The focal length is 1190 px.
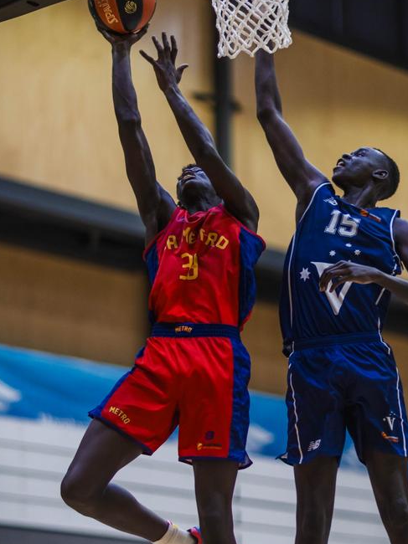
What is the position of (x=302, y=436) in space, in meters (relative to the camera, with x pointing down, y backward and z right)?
(0.79, -5.75, 0.48)

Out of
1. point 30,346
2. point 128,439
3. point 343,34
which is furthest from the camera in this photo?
point 343,34

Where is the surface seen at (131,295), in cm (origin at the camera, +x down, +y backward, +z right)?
(25, -1314, -79)

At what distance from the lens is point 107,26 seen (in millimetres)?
6642

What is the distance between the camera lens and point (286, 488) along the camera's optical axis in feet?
43.9

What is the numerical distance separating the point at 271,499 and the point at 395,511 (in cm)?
775

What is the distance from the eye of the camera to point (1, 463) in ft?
37.8

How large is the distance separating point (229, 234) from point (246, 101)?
27.0ft

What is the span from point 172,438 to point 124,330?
4.29 feet

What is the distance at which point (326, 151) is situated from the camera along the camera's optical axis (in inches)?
590

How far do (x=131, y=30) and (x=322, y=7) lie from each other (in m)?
8.95

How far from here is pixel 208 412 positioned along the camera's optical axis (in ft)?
19.3

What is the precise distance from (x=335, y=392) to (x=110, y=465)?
1.16m

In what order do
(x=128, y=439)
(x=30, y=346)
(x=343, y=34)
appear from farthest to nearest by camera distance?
(x=343, y=34) > (x=30, y=346) > (x=128, y=439)

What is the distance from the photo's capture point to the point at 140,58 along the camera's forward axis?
13.4 m

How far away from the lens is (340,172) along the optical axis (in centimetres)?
643

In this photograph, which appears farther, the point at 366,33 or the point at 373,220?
the point at 366,33

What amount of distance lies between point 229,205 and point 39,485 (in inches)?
245

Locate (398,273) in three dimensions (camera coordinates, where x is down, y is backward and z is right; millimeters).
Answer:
(7, -6196, 1008)

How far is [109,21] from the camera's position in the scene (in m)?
6.61

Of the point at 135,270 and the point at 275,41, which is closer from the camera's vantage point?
the point at 275,41

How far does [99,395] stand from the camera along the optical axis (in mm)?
12030

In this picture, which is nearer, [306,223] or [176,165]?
[306,223]
